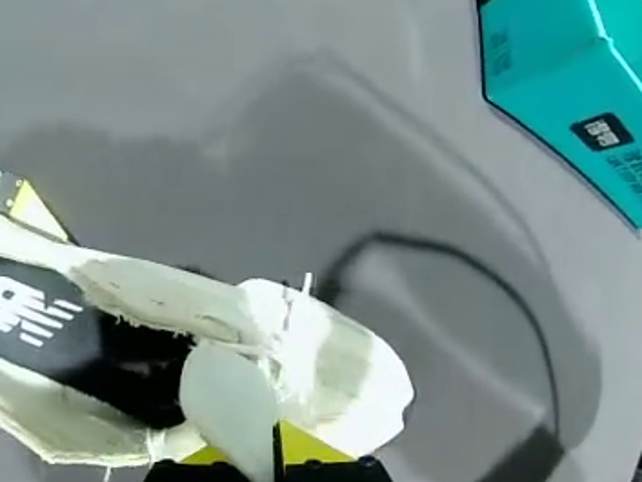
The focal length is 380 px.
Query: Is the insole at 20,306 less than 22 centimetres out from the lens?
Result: yes
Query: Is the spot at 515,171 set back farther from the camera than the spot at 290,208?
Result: yes
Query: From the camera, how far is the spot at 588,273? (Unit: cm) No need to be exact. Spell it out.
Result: thirty-six centimetres
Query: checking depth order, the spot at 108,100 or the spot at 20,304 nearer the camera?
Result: the spot at 20,304
